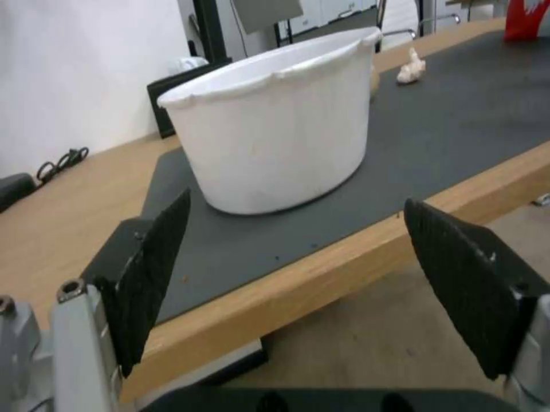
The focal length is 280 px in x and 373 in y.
<question>Taking depth into account, what's the distance between the spot at pixel (x=482, y=194) and the spot at pixel (x=152, y=149) (cm)? A rough figure will do. Tell me briefly.</question>
<answer>Around 58 cm.</answer>
<question>Tell me: the spot at pixel (x=500, y=98) or the spot at pixel (x=312, y=196), which is nearer the camera? Answer in a sentence.</question>
<answer>The spot at pixel (x=312, y=196) is closer.</answer>
<question>Length of the straight line joining the spot at pixel (x=122, y=236) and the spot at pixel (x=430, y=195) (cm)? A rough figure will do. Answer in a sentence.</question>
<answer>My estimate is 22 cm.</answer>
<question>Report the depth value at the spot at pixel (x=430, y=195). (Unit: cm) A rough figure will do. Tell me briefly.</question>
<answer>Close to 22 cm.</answer>
<question>What depth would a depth sensor at the camera report for the spot at pixel (x=152, y=149) (cm)? A rough figure will do. Tell me briefly.</question>
<answer>60 cm, roughly.</answer>
<question>please estimate depth for the spot at pixel (x=122, y=236)
(Unit: cm) A rough figure will do. Answer in a sentence.</question>
<answer>That's 9 cm.</answer>
<question>Tell me if the spot at pixel (x=482, y=194) is nearer to the camera than 12 cm.</question>
<answer>no</answer>
<question>please estimate depth for the spot at pixel (x=227, y=230)
(Unit: cm) A rough figure will do. Answer in a sentence.</question>
<answer>I'd estimate 26 cm.</answer>
